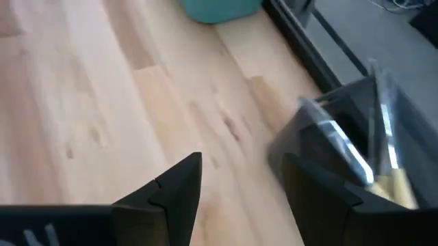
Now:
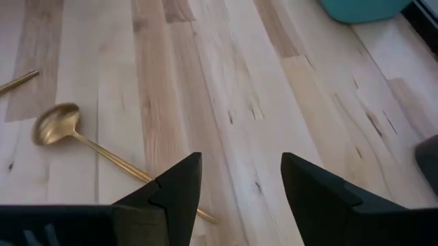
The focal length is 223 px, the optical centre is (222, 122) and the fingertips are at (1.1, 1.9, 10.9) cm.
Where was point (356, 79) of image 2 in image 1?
[215, 83]
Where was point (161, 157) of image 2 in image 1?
out of view
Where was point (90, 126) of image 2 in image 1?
out of view
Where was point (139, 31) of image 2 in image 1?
out of view
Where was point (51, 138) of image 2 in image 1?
out of view
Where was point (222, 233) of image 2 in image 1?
out of view
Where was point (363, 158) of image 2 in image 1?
[217, 168]
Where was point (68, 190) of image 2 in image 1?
out of view
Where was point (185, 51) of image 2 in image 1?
[8, 76]
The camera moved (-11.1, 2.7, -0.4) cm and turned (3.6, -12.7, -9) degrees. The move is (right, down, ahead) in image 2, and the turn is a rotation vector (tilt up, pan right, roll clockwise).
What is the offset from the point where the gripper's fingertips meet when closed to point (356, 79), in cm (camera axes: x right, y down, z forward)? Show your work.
Match in image 1: (215, 83)
Lens distortion: small
With the camera's turn undone = (215, 83) rotated by (-3.6, 12.7, 9) degrees = (270, 100)
Disparity in x = 270 - 356 = -86 px
Pixels from centre = 270 - 222 = 48 px
Depth = (focal length · move right - pixels from centre · move ahead) / disparity = (223 · (-11.1) - 48 · (-0.4)) / (-86) = (-2475.3 - (-19.2)) / (-86) = -2456.1 / (-86) = 28.6 cm
Right of the camera ≈ 17.4 cm
Down from the camera ≈ -5.6 cm
From the fingertips = (right, down, depth) - fingertips = (17.4, -5.6, 28.6) - (1.1, 1.9, 10.9) = (16.3, -7.5, 17.7) cm
Between the fingers? no
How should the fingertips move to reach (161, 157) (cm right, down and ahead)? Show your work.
Match in image 1: out of view, so can't triangulate
Depth ≈ 21.9 cm
Right of the camera = (x - centre x) · depth / focal length = (161 - 222) · 21.9 / 223 = -6.0 cm
Down from the camera = (y - centre y) · depth / focal length = (157 - 122) · 21.9 / 223 = 3.4 cm
From the fingertips = (right, down, depth) - fingertips = (-6.0, 3.4, 21.9) - (1.1, 1.9, 10.9) = (-7.1, 1.5, 11.0) cm
Between the fingers? no
